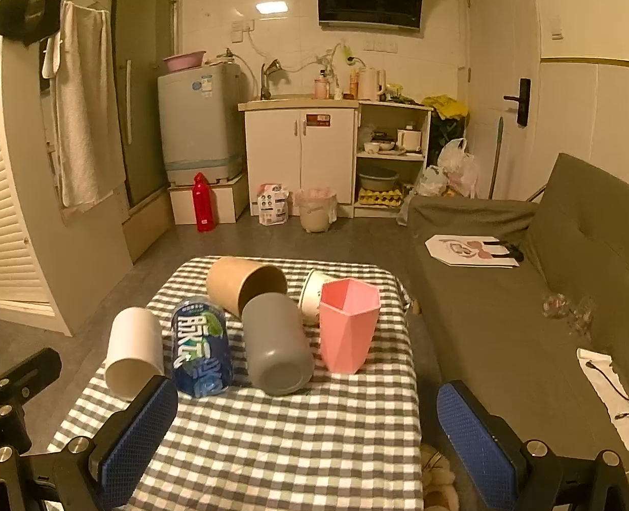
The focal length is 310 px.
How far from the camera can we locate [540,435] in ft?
1.35

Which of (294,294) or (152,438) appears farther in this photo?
(294,294)

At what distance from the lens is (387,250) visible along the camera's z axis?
1722mm

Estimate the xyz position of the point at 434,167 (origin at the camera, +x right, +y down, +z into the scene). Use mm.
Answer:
(799, -604, 1934)

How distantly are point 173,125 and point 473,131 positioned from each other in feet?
6.46

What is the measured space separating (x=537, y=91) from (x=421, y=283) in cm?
113.1

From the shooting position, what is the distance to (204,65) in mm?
1683

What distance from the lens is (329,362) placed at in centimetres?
33.4

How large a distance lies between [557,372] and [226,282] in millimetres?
748

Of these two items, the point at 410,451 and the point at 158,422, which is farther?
the point at 410,451

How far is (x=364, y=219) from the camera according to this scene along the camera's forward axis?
210.1 cm

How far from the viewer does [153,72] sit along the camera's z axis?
1.61 metres

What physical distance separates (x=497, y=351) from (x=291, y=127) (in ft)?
5.65

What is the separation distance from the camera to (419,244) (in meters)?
1.10

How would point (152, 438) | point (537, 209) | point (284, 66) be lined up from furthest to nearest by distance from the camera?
1. point (284, 66)
2. point (537, 209)
3. point (152, 438)

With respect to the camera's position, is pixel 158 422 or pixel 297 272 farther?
pixel 297 272

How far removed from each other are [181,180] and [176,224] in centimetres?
33.1

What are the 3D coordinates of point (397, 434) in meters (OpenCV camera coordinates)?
(0.083, 0.174, 0.264)

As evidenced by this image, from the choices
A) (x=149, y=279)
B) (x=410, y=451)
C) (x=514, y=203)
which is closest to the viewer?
(x=410, y=451)

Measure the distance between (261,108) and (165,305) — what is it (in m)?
1.71

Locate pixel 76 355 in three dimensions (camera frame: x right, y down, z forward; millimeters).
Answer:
(-966, 375, 948)

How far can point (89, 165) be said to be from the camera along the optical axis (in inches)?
41.86

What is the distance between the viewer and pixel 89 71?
0.95 m
